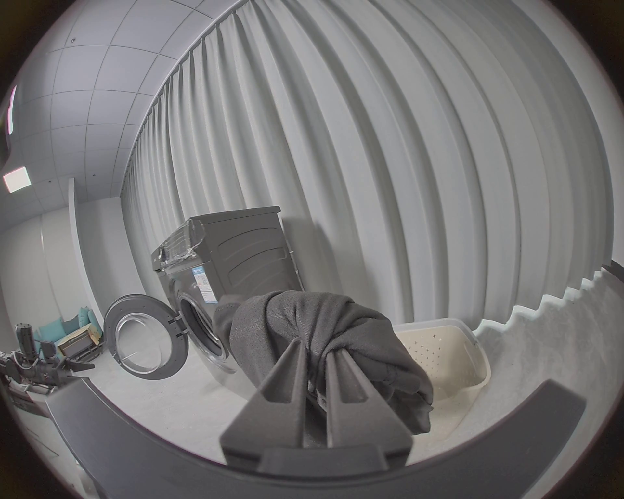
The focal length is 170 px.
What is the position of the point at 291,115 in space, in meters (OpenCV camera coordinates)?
(-0.104, -0.662, 0.694)

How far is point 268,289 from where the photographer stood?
0.58 metres

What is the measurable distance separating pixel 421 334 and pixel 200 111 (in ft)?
6.24

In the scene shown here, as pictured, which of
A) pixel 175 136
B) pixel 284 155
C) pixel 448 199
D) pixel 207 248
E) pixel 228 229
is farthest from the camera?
pixel 175 136

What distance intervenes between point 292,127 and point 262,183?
1.142 ft

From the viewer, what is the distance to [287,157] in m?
0.81

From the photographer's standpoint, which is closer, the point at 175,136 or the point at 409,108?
the point at 409,108

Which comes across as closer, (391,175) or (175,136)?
(391,175)

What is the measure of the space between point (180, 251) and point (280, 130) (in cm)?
78.2

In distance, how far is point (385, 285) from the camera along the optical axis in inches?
30.34

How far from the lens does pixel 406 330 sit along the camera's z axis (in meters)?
0.46

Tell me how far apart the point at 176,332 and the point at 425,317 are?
1219 millimetres

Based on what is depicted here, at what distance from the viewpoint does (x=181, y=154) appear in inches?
43.85

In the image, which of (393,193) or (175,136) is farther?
(175,136)

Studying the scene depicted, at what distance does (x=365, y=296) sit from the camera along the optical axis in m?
0.84

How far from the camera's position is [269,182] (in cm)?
84.5

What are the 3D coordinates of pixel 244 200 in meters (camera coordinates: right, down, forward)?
(-0.434, -0.315, 1.019)

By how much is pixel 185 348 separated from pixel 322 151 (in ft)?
3.86

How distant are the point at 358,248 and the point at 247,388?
0.81 m

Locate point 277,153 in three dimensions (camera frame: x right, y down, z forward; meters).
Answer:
(-0.179, -0.496, 0.793)

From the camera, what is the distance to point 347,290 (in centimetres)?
81.7

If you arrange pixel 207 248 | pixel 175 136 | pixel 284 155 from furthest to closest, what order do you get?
pixel 175 136 → pixel 284 155 → pixel 207 248

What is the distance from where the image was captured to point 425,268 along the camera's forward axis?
65.7 centimetres
